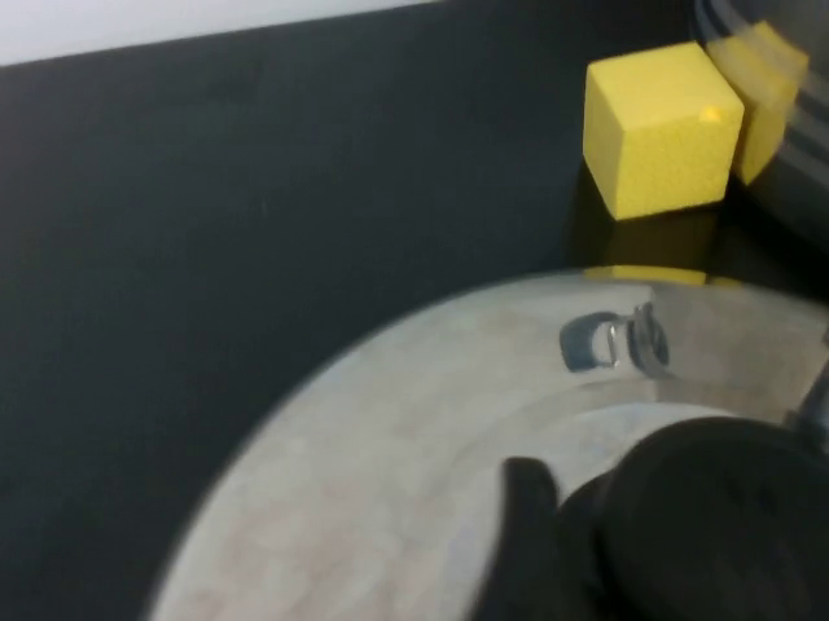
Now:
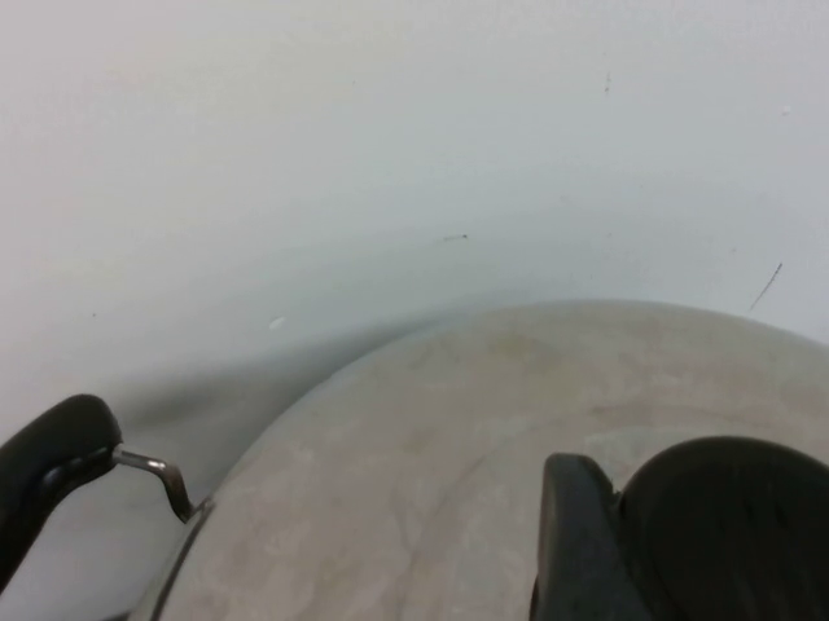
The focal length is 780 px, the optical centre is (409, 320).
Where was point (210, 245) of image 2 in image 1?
out of view
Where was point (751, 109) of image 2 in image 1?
out of view
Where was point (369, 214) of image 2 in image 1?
out of view
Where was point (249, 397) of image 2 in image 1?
out of view
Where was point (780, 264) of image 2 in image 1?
out of view
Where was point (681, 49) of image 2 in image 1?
out of view
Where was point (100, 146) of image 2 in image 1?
out of view
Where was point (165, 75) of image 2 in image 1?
out of view
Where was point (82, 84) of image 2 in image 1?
out of view
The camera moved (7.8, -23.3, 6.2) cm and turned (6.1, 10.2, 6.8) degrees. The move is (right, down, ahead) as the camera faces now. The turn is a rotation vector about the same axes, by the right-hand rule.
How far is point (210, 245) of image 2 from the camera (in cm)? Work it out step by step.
In image 1: out of view, so can't triangulate
Estimated depth ≈ 23.1 cm
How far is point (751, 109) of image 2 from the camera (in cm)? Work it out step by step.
In image 1: out of view, so can't triangulate
Estimated depth ≈ 27.4 cm
